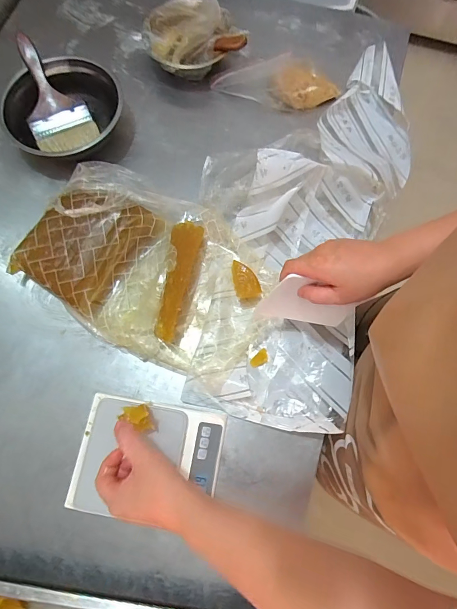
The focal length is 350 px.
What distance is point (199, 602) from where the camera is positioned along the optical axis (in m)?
0.45

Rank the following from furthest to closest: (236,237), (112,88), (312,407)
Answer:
(112,88), (236,237), (312,407)

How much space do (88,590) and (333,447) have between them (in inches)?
14.55

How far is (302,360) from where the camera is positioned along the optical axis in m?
0.53

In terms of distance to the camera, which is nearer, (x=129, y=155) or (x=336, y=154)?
(x=336, y=154)

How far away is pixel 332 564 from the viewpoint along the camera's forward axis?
29.5 centimetres

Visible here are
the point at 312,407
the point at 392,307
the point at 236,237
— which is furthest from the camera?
the point at 236,237

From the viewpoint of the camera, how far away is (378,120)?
0.64 meters

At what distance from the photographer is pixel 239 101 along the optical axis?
0.65 meters

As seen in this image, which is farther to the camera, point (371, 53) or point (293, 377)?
point (371, 53)

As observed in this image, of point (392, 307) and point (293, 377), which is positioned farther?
point (293, 377)

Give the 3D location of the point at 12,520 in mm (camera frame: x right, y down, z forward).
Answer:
(-291, 291, 469)

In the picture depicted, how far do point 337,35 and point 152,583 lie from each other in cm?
98.5

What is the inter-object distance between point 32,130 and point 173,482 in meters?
0.61

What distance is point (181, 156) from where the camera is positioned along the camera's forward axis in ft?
2.10

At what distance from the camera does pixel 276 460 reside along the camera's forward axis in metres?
0.49

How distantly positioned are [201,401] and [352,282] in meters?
0.27

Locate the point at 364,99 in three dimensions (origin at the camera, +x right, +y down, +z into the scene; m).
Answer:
(0.251, -0.378, 0.644)

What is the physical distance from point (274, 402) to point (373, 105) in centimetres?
56.3

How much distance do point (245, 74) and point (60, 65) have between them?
1.084ft

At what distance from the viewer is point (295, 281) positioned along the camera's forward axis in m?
0.43

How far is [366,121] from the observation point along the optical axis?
0.64 meters

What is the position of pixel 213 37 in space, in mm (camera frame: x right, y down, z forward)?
(-28, -483, 632)
